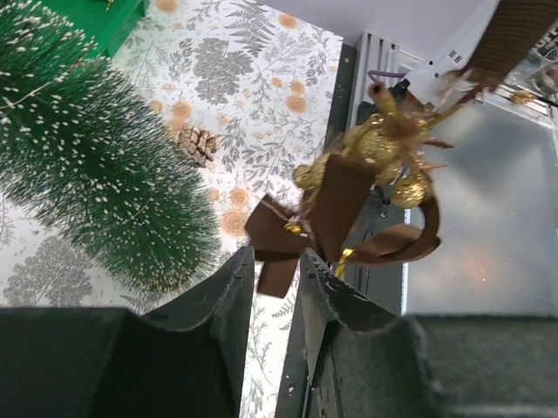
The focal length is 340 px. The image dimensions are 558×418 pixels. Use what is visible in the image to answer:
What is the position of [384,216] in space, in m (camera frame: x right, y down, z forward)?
(0.173, 0.007, 0.562)

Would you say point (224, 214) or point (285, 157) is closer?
point (224, 214)

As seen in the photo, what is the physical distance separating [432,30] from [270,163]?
19.46 inches

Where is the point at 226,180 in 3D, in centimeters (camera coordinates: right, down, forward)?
(-8.1, -4.8, 51.4)

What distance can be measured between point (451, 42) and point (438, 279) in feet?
1.144

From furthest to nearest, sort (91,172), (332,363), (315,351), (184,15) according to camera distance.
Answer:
1. (184,15)
2. (91,172)
3. (315,351)
4. (332,363)

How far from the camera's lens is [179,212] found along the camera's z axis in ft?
0.800

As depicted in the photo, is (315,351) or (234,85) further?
(234,85)

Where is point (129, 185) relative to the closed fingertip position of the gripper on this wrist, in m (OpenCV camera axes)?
(-0.084, -0.035, 0.044)

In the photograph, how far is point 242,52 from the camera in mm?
629

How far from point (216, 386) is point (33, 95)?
0.142 m

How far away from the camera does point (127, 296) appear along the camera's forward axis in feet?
1.356

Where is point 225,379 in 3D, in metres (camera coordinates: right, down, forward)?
(-0.012, 0.038, 0.076)

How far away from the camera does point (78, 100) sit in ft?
0.503

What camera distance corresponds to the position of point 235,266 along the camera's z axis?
0.381ft

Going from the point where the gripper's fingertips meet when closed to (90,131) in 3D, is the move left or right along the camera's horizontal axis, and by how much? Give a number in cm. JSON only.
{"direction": "left", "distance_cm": 8.9}

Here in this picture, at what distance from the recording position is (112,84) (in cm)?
17.2

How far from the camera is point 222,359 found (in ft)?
0.236

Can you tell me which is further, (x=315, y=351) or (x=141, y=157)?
(x=141, y=157)

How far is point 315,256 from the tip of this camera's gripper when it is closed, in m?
0.024

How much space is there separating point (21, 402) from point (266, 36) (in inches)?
28.85

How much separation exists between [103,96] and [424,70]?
1.387 ft

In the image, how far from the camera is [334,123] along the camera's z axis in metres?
0.630

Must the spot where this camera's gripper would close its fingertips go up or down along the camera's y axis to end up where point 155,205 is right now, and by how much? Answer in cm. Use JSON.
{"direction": "up", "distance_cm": 2.3}

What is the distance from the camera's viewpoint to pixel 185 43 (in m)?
0.600

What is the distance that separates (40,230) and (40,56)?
13.70 inches

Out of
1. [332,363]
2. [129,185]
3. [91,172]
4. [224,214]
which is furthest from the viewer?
[224,214]
